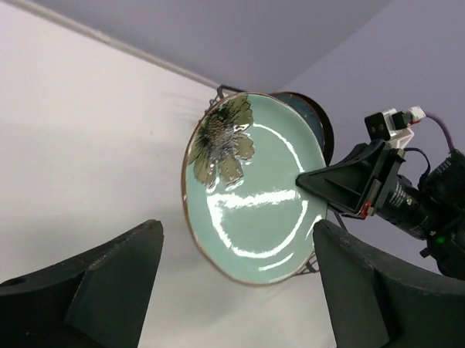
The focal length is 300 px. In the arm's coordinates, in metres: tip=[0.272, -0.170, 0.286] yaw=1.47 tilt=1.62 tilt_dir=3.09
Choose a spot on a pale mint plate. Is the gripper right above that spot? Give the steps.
Pale mint plate: at (251, 220)
Going straight down, the gripper lands at: (46, 343)
Gap right in the picture ≈ 0.091 m
Gap up in the picture ≈ 0.094 m
Picture right, in the arm's axes = (cos(yaw), sin(yaw)) = (cos(1.47), sin(1.47)) = (0.101, 0.995)
Picture up, in the arm's axes = (-sin(yaw), cos(yaw)) = (-0.995, 0.101)
Move = gap right × picture right + gap up × picture up = 0.091 × (0.101, 0.995) + 0.094 × (-0.995, 0.101) = (-0.084, 0.100) m
Target = tip + move = (0.272, -0.170) + (-0.084, 0.100) = (0.188, -0.070) m
Length of the move = √((-0.084)² + 0.100²) = 0.131 m
Lined up (within 0.02 m)? 0.131 ≥ 0.02, so no
